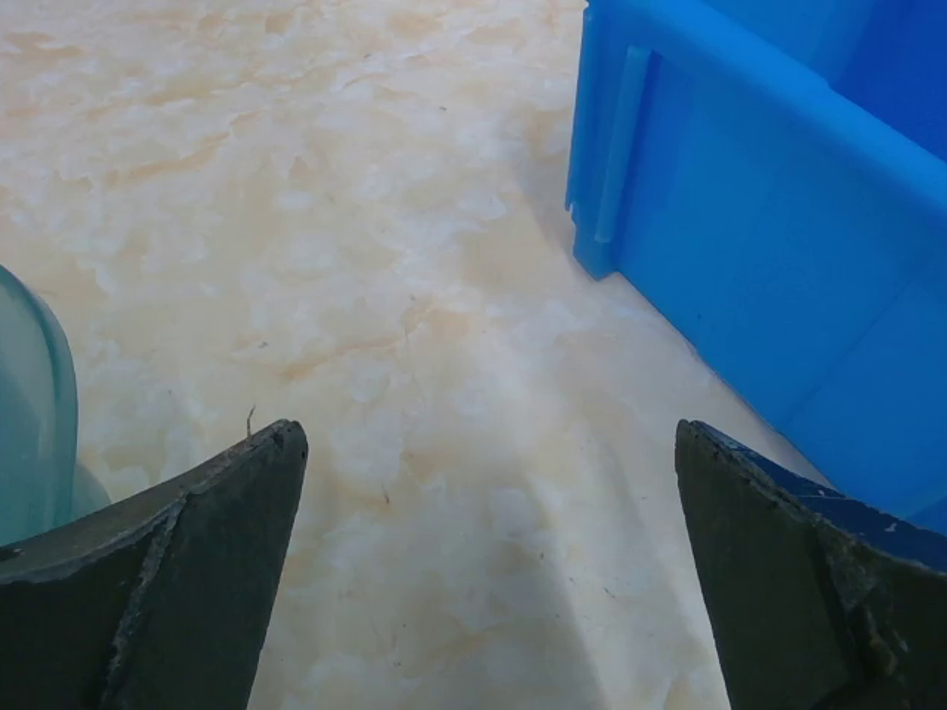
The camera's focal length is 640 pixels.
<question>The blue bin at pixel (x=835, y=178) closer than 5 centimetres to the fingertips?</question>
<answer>Nope.</answer>
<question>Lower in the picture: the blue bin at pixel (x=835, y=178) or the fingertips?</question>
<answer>The fingertips.</answer>
